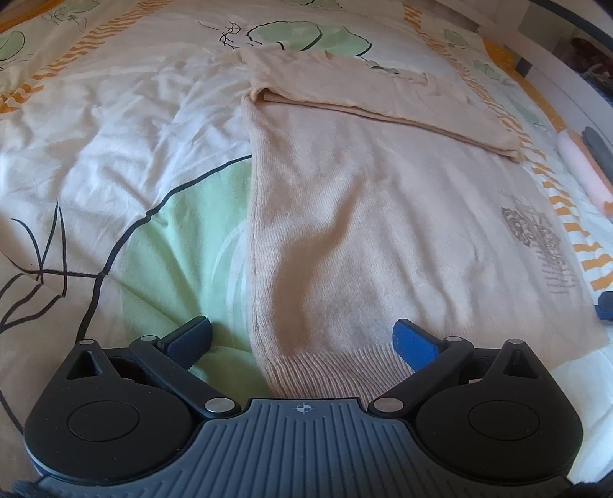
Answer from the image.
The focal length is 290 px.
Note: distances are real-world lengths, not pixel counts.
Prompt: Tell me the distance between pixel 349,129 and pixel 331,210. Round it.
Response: Roughly 11 centimetres in a straight line.

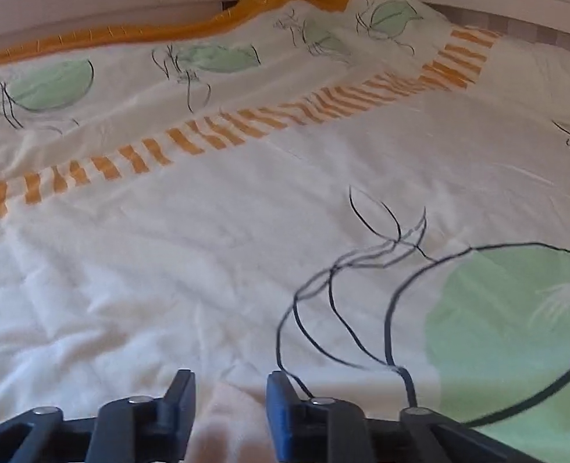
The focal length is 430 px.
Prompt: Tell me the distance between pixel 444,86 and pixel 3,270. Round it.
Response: Roughly 69 centimetres in a straight line.

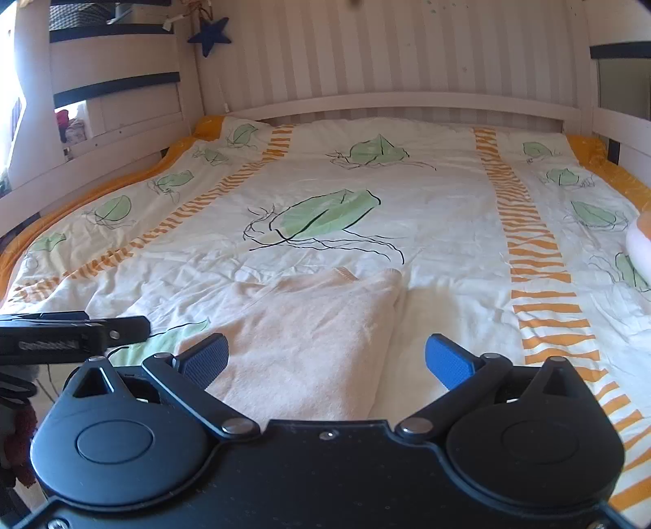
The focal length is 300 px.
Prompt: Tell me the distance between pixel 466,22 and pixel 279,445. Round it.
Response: Roughly 140 centimetres in a straight line.

